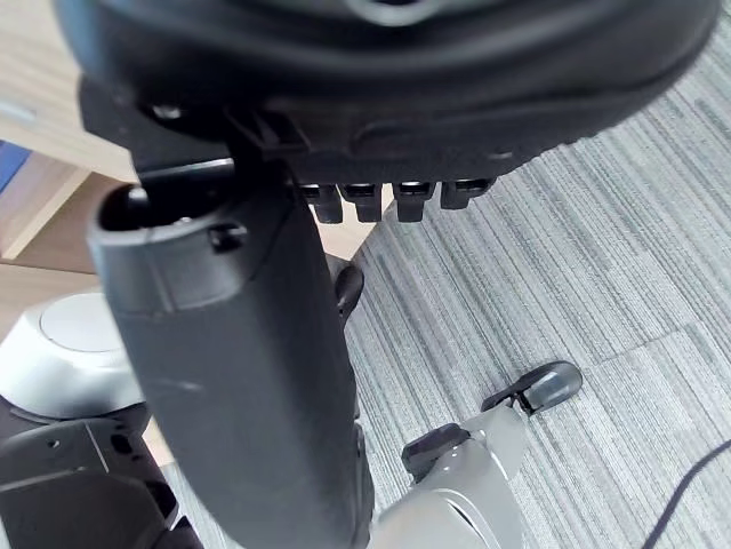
[INFO] the surface at 296,97 depth value (mm): 47
[INFO] the surface at 391,165 distance from lens (mm): 68
[INFO] the surface at 391,165 / the surface at 679,475 distance (mm): 731
[INFO] nearer the camera, the surface at 679,475 or the surface at 25,307: surface at 679,475
[INFO] closer to camera (the surface at 43,193 vs the surface at 290,461): surface at 290,461
